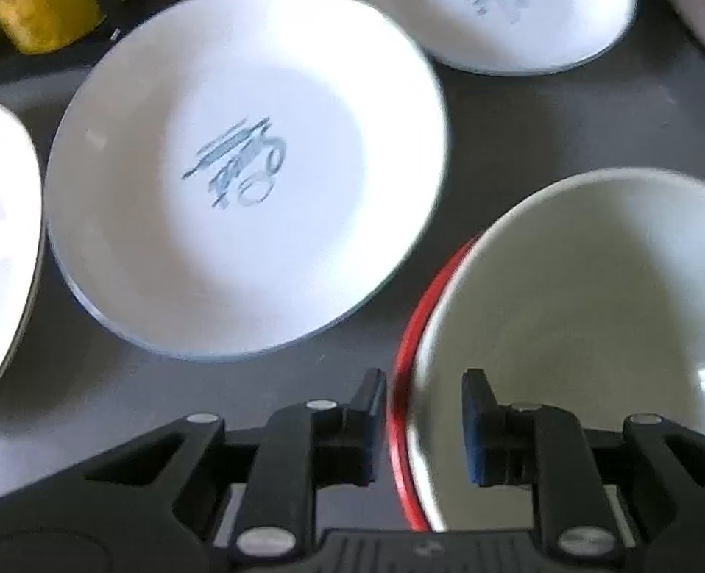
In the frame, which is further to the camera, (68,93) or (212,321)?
(68,93)

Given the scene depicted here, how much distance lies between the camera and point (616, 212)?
0.555 ft

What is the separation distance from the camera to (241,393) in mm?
257

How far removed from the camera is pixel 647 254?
0.581 ft

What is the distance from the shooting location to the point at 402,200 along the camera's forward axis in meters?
0.248

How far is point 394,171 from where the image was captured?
259 mm

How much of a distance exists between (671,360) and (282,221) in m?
0.190

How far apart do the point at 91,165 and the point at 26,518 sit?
0.805 feet

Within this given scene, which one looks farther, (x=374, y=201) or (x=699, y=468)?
(x=374, y=201)

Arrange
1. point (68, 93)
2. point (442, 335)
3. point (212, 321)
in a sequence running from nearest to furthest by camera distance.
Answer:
point (442, 335) → point (212, 321) → point (68, 93)

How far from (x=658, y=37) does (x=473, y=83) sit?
14.0cm

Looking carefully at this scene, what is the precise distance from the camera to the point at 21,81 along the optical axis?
0.316m

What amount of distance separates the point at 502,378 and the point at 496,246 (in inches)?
2.13

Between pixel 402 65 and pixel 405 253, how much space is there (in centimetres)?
10.0

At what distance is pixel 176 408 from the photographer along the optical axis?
0.844 ft

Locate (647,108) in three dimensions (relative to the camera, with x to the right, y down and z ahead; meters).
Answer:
(0.175, -0.106, 0.281)

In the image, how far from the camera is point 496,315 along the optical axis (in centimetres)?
17.7

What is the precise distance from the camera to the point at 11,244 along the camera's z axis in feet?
0.895

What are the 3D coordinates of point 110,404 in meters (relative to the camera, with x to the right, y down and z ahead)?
(-0.126, 0.061, 0.260)

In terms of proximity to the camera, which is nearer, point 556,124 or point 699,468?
point 699,468

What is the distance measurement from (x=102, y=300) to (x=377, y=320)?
0.428ft

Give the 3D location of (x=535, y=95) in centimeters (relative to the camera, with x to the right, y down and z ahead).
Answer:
(10.3, -10.9, 28.7)

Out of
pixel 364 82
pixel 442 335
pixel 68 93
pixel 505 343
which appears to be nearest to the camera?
pixel 442 335
